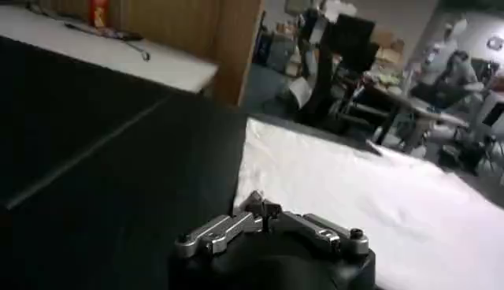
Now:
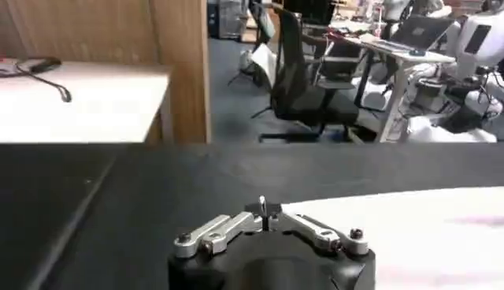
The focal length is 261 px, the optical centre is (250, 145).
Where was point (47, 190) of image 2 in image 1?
[136, 93]
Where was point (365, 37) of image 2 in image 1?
[392, 89]
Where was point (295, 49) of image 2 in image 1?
[327, 79]
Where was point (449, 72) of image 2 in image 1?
[464, 139]
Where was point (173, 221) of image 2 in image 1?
[206, 126]
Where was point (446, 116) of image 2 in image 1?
hidden
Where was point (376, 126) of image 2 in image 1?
hidden
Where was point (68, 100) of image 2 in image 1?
[147, 59]
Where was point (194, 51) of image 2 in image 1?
[243, 53]
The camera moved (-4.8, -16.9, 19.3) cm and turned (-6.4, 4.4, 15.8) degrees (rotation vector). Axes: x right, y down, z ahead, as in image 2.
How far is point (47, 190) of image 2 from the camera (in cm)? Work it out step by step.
Match in image 1: (136, 93)
Lens distortion: small
Without the rotation = (136, 93) rotated by (6.4, -4.4, -15.8) degrees = (94, 98)
Disparity in y = 98 − 190 = -92 px
Pixels from centre = 98 − 145 = -47 px
Depth = (focal length × move down − pixels from centre × move ahead) / disparity = (261 × (-16.9) − (-47) × 19.3) / (-92) = (-4410.9 − (-907.1)) / (-92) = -3503.8 / (-92) = 38.1 cm
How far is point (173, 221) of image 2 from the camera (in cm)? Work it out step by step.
Match in image 1: (206, 126)
Lens distortion: small
Without the rotation = (206, 126) rotated by (6.4, -4.4, -15.8) degrees = (177, 112)
Disparity in y = 112 − 221 = -109 px
Pixels from centre = 112 − 145 = -33 px
Depth = (focal length × move down − pixels from centre × move ahead) / disparity = (261 × (-16.9) − (-33) × 19.3) / (-109) = (-4410.9 − (-636.9)) / (-109) = -3774 / (-109) = 34.6 cm
